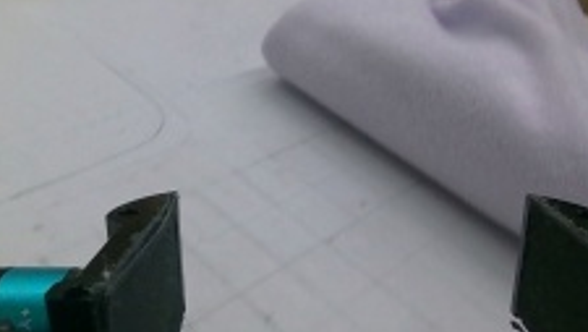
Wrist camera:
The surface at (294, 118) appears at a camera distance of 26 cm.
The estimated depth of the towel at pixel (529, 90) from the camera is 21 cm.
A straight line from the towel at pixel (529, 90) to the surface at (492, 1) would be 5 cm long.
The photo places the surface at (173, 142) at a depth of 23 cm.
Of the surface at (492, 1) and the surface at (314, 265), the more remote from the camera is the surface at (492, 1).
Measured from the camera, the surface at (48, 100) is 24 cm away.
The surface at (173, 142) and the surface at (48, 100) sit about 6 cm from each other.
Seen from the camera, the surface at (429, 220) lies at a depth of 22 cm.
